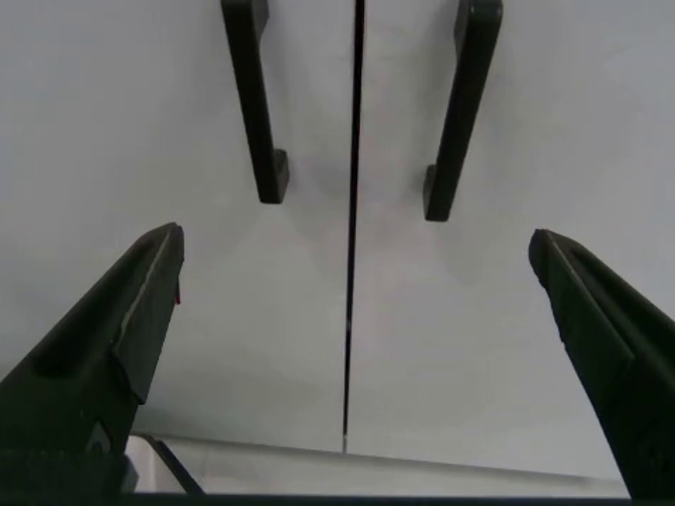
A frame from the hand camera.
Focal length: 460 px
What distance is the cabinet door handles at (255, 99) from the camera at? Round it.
0.18 m
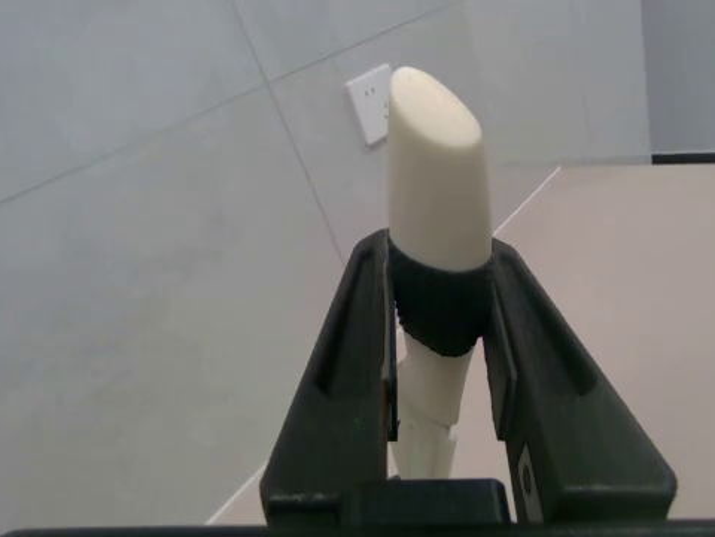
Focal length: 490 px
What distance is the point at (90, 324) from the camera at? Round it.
0.44 m
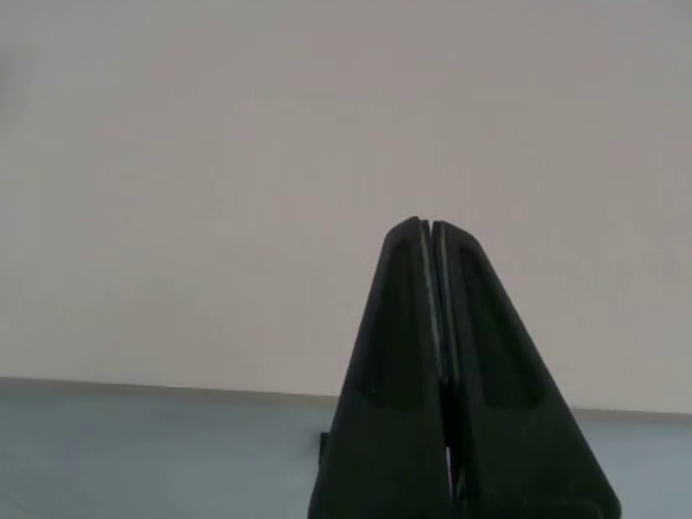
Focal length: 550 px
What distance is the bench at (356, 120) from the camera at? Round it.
0.46 m
